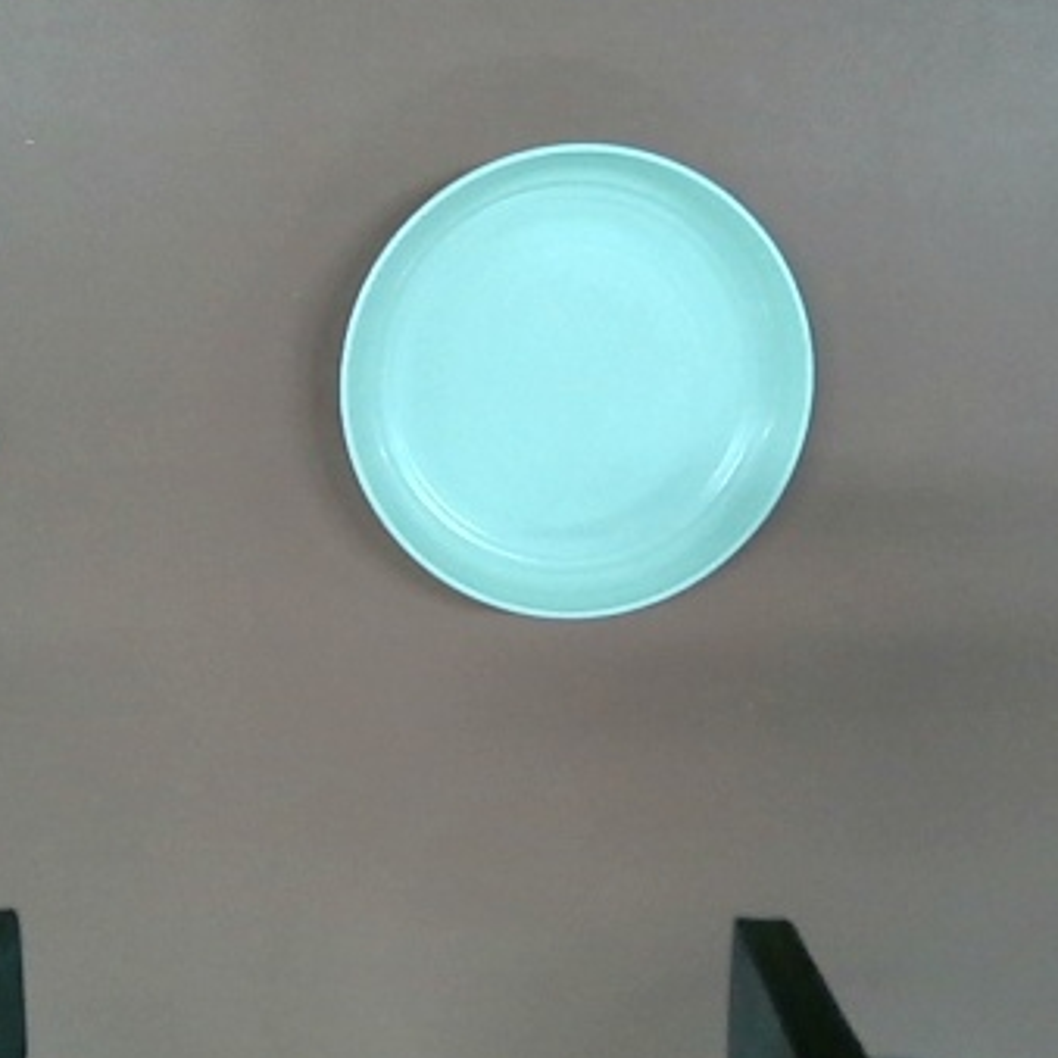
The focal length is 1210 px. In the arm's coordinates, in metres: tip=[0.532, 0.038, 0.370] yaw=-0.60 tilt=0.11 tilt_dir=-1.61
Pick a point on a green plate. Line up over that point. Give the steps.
Green plate: at (582, 379)
Going straight down, the gripper lands at: (383, 477)
Offset right in the image ≈ 0.086 m
Offset up in the image ≈ 0.038 m
Image right, in the arm's axes = (cos(yaw), sin(yaw)) = (cos(-0.60), sin(-0.60)) = (0.825, -0.565)
Image up, in the arm's axes = (-sin(yaw), cos(yaw)) = (0.565, 0.825)
Move = offset right * image right + offset up * image up = 0.086 * (0.825, -0.565) + 0.038 * (0.565, 0.825) = (0.092, -0.017) m
Target = tip + move = (0.532, 0.038) + (0.092, -0.017) = (0.624, 0.021) m
Length of the move = sqrt(0.092^2 + (-0.017)^2) = 0.094 m
Lined up before the move (within 0.02 m)? 0.094 >= 0.02, so no
